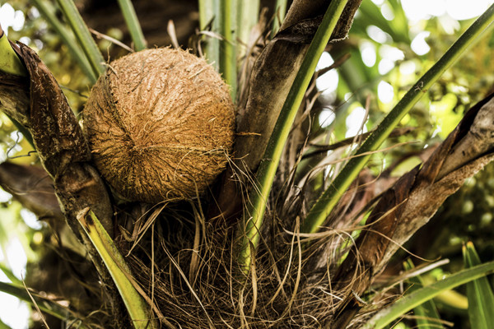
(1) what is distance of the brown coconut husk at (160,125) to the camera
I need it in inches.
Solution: 18.8 inches.
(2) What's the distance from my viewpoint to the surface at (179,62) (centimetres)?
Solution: 51.4 centimetres.
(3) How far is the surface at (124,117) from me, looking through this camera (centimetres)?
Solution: 47.9 centimetres.
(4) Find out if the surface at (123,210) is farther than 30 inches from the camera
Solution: No.
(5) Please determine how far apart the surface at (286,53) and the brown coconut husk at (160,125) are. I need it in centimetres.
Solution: 11.7 centimetres.
